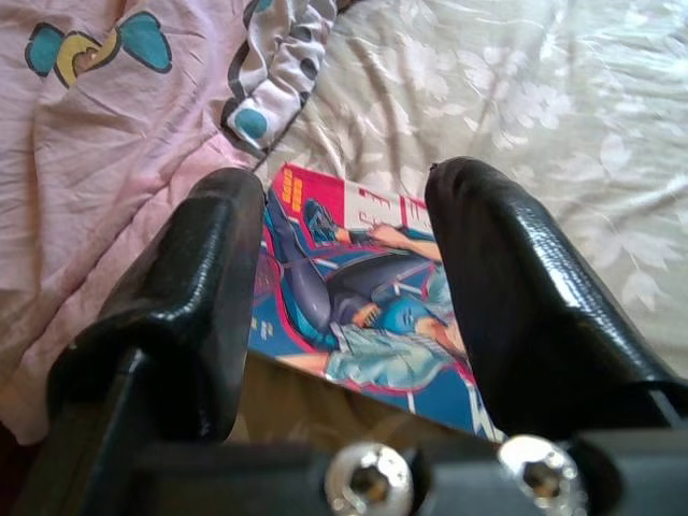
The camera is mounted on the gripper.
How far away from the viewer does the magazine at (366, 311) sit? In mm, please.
approx. 287 millimeters
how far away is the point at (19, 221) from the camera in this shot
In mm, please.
approx. 312 millimeters
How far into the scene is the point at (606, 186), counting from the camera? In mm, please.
approx. 358 millimeters
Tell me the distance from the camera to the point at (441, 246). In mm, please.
approx. 97 millimeters
